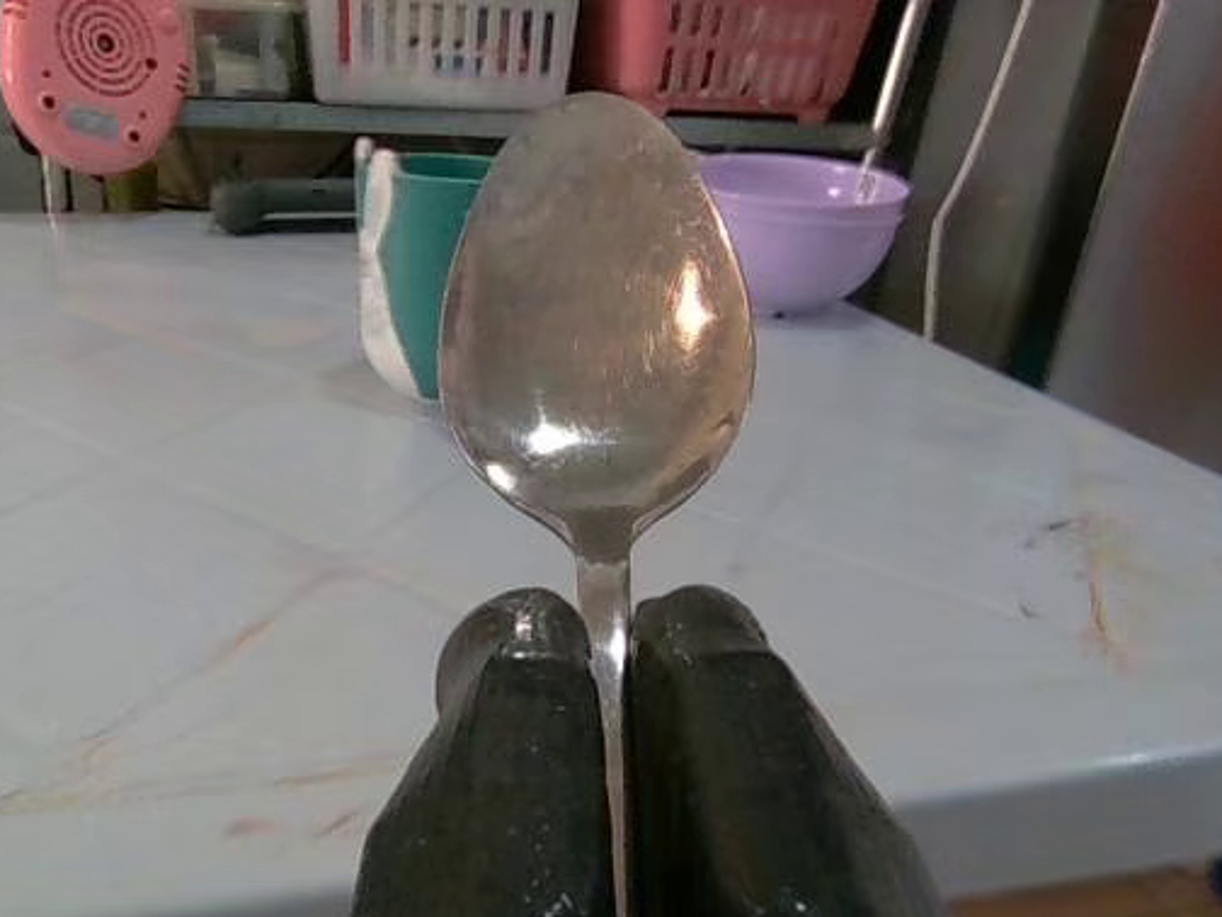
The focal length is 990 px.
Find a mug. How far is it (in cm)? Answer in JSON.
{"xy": [413, 195], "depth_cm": 37.0}
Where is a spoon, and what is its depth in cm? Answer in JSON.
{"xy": [595, 365], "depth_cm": 11.7}
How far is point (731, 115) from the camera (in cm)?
88.3
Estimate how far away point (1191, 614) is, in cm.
29.9
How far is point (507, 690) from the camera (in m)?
0.076
